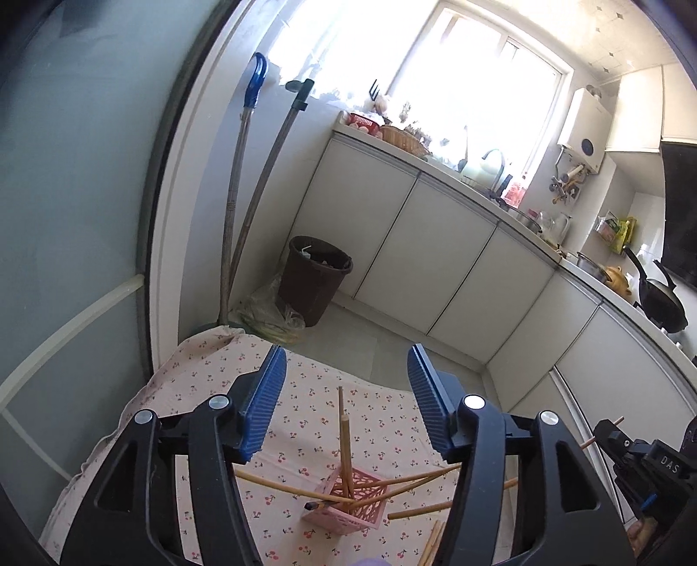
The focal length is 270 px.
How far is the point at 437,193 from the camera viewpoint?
3.331 feet

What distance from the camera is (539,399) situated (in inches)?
30.54

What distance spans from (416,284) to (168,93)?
113.6cm

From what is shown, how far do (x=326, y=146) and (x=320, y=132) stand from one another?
0.431ft

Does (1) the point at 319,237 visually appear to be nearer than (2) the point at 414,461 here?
No

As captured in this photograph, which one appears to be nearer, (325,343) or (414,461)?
(414,461)

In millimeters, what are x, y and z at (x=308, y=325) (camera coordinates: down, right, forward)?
(171, -162, 1079)

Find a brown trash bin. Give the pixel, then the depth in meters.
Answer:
(314,278), 0.942 meters

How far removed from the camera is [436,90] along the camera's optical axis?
4.454ft

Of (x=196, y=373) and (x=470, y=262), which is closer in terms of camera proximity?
(x=196, y=373)

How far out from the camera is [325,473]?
0.35 meters

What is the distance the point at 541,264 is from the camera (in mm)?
1021

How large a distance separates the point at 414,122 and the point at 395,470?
5.569ft

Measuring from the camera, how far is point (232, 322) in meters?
0.89

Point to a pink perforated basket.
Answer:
(340, 520)

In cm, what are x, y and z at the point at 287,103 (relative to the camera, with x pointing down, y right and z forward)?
(-46.1, -15.6, 56.3)

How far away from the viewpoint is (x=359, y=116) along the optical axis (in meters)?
1.03

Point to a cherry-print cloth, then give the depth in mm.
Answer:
[305,413], 429 mm

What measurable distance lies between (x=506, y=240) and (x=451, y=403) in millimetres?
1174

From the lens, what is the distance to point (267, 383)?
90 millimetres
